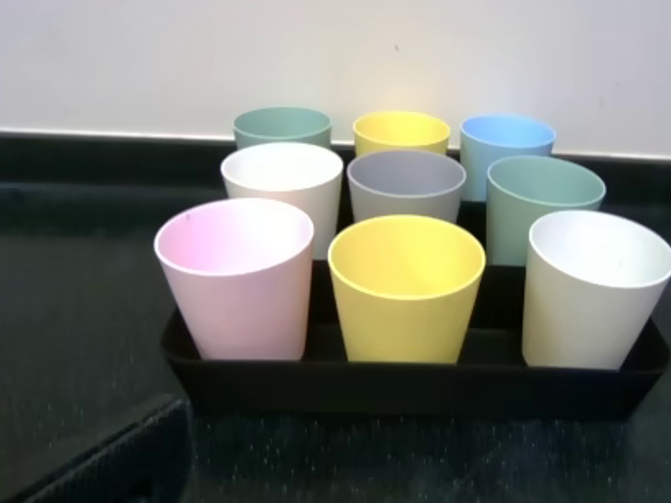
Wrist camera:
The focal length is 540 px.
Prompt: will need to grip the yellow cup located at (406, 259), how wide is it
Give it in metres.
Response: 0.066 metres.

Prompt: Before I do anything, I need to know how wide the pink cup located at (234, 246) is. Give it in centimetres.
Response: 6.4 centimetres.

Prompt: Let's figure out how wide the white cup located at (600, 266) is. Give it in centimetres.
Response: 6.3 centimetres.

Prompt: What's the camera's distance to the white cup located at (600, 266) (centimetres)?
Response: 29.7 centimetres.

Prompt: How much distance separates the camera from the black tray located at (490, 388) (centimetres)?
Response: 26.5 centimetres.

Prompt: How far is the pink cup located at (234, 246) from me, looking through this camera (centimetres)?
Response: 28.3 centimetres.

